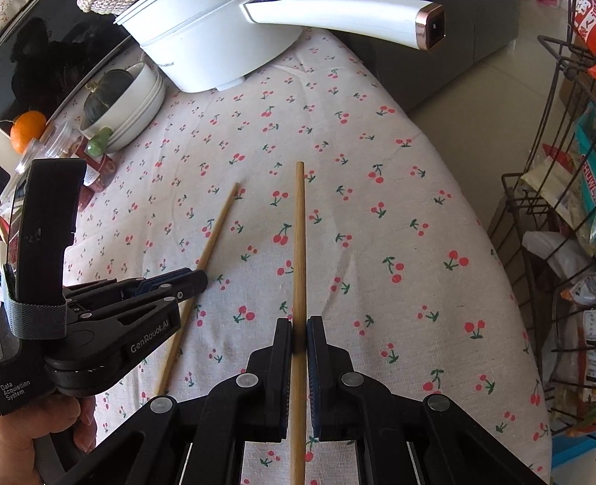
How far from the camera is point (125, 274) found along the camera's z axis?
25.9 centimetres

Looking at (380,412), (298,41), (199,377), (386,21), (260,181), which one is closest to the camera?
(380,412)

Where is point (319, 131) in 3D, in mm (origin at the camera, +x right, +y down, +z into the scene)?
(18, -111, 240)

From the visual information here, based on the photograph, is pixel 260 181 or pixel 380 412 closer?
pixel 380 412

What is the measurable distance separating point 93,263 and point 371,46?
54.6cm

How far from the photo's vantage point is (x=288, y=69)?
298 millimetres

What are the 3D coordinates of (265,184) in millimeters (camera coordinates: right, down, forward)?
(-30, -59, 237)

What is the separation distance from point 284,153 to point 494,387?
0.813ft

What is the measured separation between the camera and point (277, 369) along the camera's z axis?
89 millimetres

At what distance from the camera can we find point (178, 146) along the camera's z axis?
1.009 ft

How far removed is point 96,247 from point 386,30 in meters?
0.402

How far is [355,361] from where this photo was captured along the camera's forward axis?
0.158 meters

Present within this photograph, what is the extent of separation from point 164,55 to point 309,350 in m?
0.371

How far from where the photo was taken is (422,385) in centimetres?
13.6

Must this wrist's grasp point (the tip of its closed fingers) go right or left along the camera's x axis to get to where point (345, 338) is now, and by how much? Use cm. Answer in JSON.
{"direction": "right", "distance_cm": 2.8}

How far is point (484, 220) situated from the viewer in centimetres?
47.1

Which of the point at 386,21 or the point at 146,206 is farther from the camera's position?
the point at 146,206

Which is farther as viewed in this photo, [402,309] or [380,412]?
[402,309]

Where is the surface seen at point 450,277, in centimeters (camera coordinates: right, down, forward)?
(9.5, 1.7, 15.5)

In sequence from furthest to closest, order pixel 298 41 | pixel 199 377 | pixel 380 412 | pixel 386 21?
pixel 298 41 → pixel 199 377 → pixel 386 21 → pixel 380 412

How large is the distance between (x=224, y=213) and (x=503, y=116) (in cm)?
75.1

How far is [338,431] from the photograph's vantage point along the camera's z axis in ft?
0.221

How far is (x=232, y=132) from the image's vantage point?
0.282 meters

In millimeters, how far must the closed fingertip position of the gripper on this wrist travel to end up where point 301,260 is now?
35

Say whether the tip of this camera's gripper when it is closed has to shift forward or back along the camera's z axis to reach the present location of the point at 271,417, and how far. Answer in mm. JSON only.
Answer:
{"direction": "back", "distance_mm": 61}

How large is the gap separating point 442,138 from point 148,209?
2.017 feet

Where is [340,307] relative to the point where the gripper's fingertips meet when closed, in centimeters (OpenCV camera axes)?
(2.5, 0.0, 4.6)
